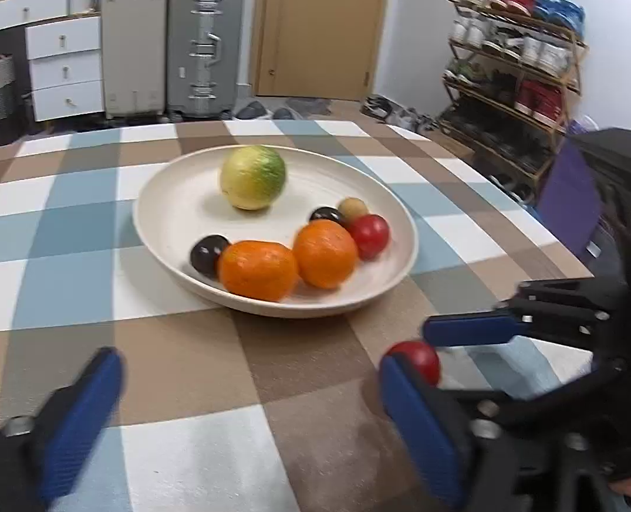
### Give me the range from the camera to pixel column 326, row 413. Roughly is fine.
16 cm

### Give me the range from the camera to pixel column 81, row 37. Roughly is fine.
110 cm

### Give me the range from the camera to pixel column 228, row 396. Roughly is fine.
16 cm

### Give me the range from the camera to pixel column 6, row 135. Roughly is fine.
116 cm

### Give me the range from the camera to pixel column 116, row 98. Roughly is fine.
136 cm

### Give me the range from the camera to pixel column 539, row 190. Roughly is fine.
133 cm

